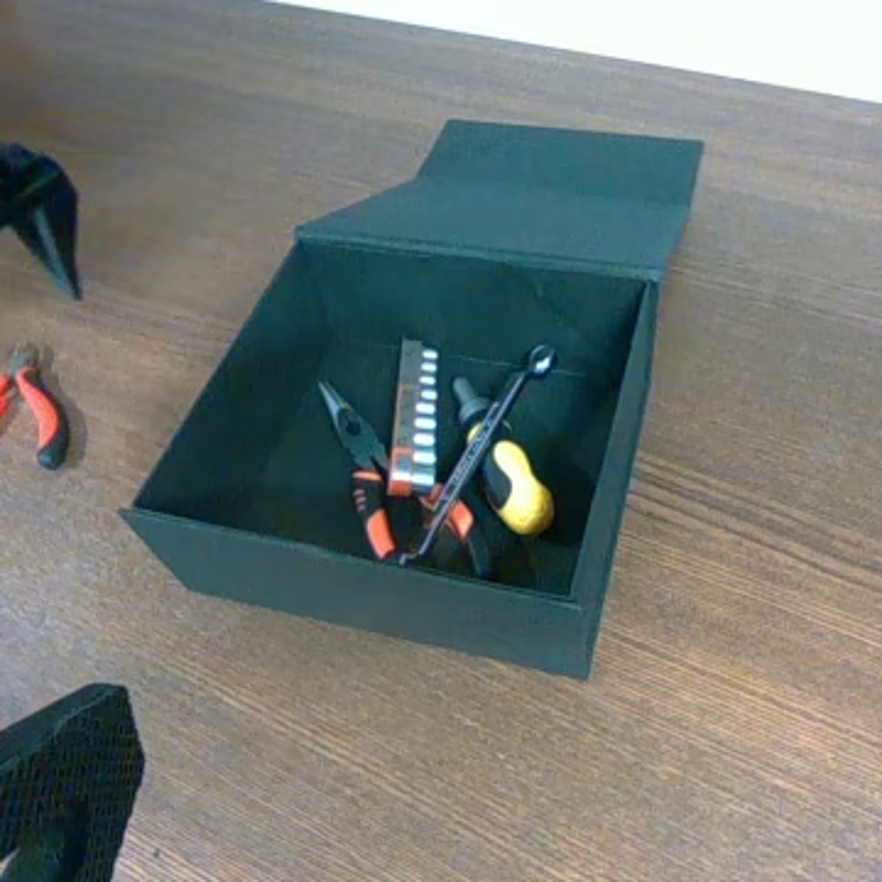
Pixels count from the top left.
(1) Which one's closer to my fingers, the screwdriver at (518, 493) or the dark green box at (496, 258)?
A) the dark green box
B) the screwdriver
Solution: B)
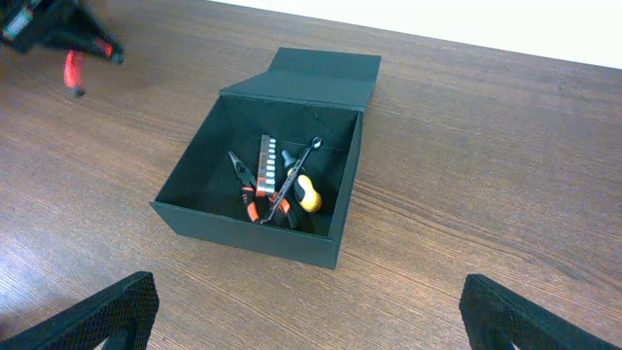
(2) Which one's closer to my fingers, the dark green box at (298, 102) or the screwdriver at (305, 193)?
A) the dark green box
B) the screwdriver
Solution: B)
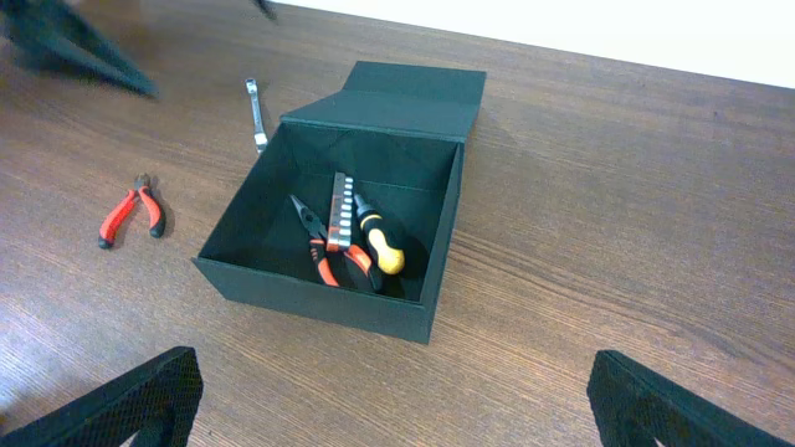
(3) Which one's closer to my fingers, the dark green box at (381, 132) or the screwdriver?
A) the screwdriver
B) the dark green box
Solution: A)
